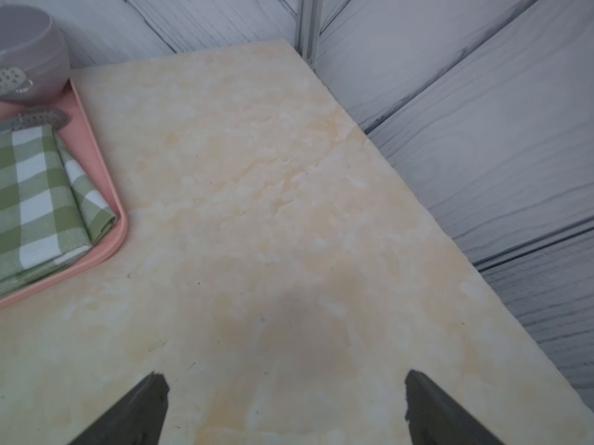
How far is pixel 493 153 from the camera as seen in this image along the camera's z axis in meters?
0.247

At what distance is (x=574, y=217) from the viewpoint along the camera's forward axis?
0.207 m

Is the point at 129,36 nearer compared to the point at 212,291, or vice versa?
the point at 212,291

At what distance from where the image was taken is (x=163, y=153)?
0.268 meters

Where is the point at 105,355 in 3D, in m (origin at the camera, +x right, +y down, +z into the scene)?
(-0.134, 0.087, 0.165)

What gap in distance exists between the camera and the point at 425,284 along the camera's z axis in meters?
0.221

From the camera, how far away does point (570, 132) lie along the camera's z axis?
0.660 feet

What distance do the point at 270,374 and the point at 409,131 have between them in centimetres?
29.7

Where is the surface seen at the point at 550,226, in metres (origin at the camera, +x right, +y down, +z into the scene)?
(0.214, 0.004, 0.220)

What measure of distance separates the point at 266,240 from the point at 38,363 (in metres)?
0.180

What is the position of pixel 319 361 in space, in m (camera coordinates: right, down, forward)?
(0.016, 0.095, 0.179)

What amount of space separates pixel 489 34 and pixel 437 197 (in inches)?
5.65

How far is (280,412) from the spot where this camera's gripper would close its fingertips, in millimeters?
92

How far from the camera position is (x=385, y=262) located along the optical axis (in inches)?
9.02

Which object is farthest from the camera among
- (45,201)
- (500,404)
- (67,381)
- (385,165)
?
(385,165)

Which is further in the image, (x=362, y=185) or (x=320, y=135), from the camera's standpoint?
(x=320, y=135)

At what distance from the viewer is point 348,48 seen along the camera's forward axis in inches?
15.19

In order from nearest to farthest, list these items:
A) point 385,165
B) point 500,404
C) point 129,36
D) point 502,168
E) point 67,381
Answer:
1. point 67,381
2. point 500,404
3. point 502,168
4. point 385,165
5. point 129,36

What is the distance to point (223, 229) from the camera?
228 mm

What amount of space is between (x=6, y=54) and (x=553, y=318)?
0.539 m

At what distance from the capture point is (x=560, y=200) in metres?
0.213

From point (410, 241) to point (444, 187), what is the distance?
0.093 m

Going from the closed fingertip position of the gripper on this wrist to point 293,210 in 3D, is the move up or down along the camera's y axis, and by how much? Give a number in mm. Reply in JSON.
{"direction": "up", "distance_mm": 65}

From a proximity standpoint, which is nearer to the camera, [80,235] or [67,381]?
[67,381]

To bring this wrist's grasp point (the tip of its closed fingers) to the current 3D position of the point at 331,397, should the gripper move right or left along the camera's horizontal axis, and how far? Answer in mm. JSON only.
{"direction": "right", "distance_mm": 27}

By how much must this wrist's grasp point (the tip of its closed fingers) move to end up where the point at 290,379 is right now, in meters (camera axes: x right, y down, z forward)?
(-0.001, 0.048, 0.078)

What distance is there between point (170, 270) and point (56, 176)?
0.131m
